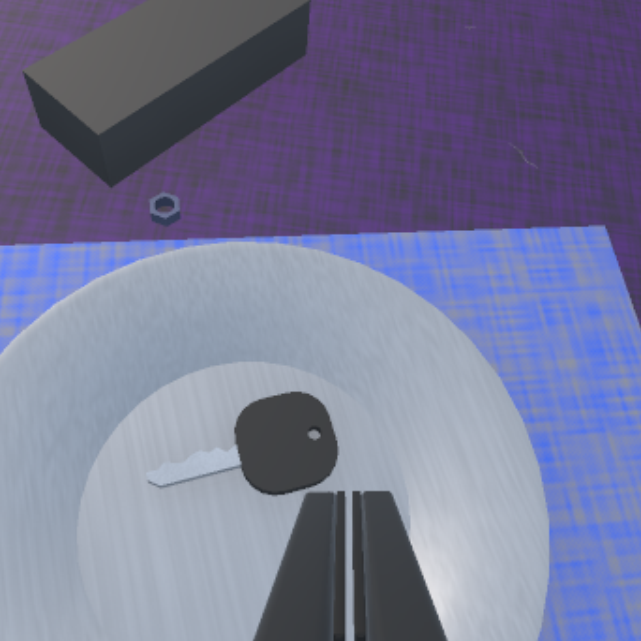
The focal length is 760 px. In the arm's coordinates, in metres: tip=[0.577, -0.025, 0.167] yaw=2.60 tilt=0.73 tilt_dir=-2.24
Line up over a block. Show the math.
Block: pixel (169, 64)
Spot straight below the gripper: (310, 607)
Gap right in the image ≈ -0.052 m
Gap up in the image ≈ 0.168 m
Image right, in the arm's axes = (cos(yaw), sin(yaw)) = (cos(2.60), sin(2.60)) = (-0.857, 0.516)
Image up, in the arm's axes = (-sin(yaw), cos(yaw)) = (-0.516, -0.857)
Move = gap right × image right + gap up × image up = -0.052 × (-0.857, 0.516) + 0.168 × (-0.516, -0.857) = (-0.042, -0.171) m
New position = tip + move = (0.577, -0.025) + (-0.042, -0.171) = (0.535, -0.196) m
Distance to move = √((-0.042)² + (-0.171)²) = 0.176 m
Lined up before the move (within 0.02 m)? 0.176 ≥ 0.02, so no
